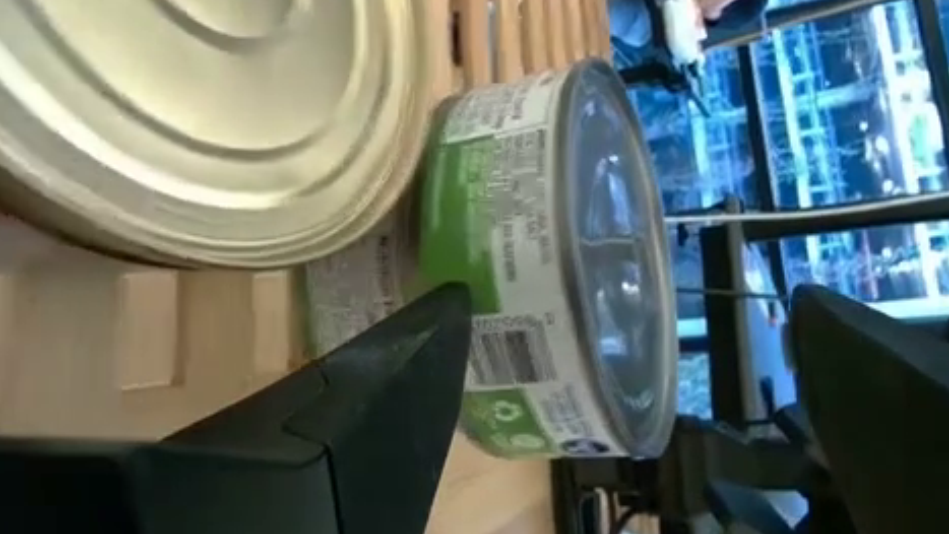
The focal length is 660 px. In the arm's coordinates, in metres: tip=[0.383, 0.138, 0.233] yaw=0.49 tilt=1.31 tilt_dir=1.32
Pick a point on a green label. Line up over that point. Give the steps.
Green label: at (502, 281)
Going straight down, the gripper lands at: (553, 315)
Gap right in the image: about -0.002 m
Gap up in the image: about 0.007 m
Image right, in the arm's axes = (cos(yaw), sin(yaw)) = (cos(0.49), sin(0.49)) = (0.882, 0.471)
Image up, in the arm's axes = (-sin(yaw), cos(yaw)) = (-0.471, 0.882)
Move = gap right * image right + gap up * image up = -0.002 * (0.882, 0.471) + 0.007 * (-0.471, 0.882) = (-0.005, 0.005) m
New position = tip + move = (0.383, 0.138) + (-0.005, 0.005) = (0.378, 0.143) m
Length of the move = sqrt((-0.005)^2 + 0.005^2) = 0.007 m
Lined up before moving (within 0.02 m)? 0.007 < 0.02, so yes
